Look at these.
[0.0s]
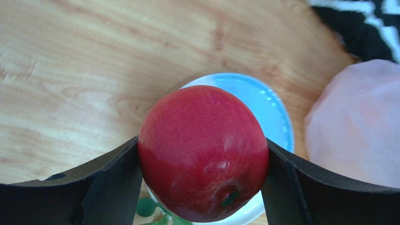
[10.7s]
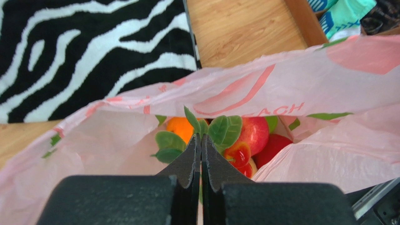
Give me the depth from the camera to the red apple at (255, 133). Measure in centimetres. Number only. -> 27.2
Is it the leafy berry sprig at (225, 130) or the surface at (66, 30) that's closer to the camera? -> leafy berry sprig at (225, 130)
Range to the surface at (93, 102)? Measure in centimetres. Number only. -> 35.8
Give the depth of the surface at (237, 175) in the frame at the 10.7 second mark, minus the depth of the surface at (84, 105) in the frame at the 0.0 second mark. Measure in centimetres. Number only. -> -13.8
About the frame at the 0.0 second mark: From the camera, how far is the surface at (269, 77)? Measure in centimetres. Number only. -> 28.8
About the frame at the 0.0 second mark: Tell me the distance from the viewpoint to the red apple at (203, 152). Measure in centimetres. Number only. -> 9.2
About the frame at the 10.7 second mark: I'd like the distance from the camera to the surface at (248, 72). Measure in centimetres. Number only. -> 16.1
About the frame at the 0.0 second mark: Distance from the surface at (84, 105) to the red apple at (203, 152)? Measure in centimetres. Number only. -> 17.8
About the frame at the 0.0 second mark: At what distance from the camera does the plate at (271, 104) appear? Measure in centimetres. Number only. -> 28.0
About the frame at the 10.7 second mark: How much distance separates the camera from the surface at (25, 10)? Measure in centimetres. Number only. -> 37.3
